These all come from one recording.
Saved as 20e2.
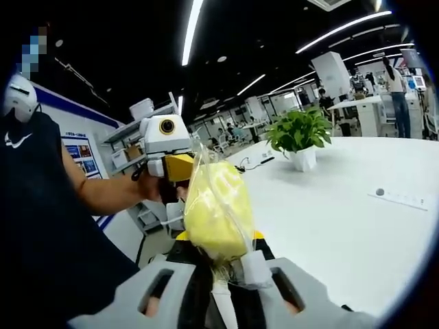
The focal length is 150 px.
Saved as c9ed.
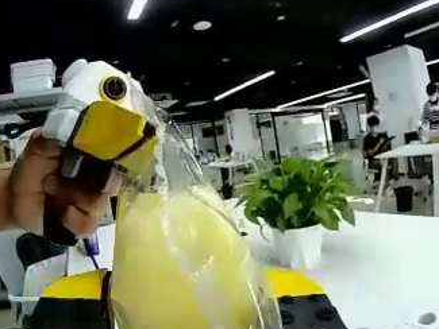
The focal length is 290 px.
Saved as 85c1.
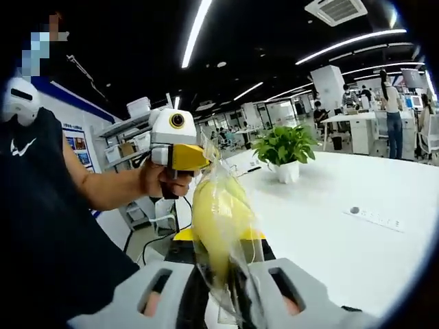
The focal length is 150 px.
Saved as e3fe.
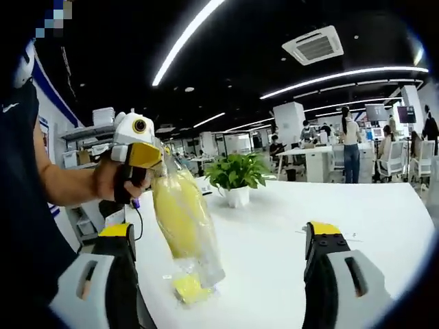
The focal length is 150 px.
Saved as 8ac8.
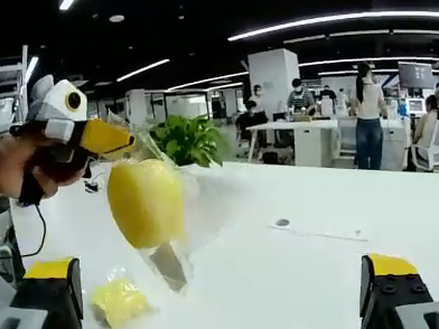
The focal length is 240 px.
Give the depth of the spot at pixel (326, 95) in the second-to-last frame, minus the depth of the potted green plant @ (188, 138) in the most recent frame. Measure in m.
3.16 meters
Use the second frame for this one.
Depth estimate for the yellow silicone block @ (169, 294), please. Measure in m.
0.07 meters
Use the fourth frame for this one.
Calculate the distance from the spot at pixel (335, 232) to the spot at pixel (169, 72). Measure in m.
3.13 meters
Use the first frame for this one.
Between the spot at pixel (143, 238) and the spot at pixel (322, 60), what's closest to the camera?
the spot at pixel (143, 238)
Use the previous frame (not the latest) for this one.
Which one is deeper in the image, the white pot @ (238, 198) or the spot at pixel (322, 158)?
the spot at pixel (322, 158)
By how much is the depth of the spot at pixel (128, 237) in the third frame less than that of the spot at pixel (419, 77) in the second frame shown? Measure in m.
2.39 meters
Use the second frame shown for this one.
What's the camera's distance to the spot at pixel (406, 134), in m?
4.03 meters
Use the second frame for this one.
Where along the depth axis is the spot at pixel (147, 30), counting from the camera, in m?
3.20 meters
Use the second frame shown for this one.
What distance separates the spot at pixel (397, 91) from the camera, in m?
4.57 meters
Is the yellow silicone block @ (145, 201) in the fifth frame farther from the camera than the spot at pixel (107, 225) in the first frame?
no
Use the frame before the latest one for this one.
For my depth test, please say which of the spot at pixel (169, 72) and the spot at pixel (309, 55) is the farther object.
the spot at pixel (169, 72)
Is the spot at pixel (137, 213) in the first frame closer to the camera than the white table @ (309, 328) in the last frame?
no
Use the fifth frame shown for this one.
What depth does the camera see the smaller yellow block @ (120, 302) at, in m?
0.32 meters
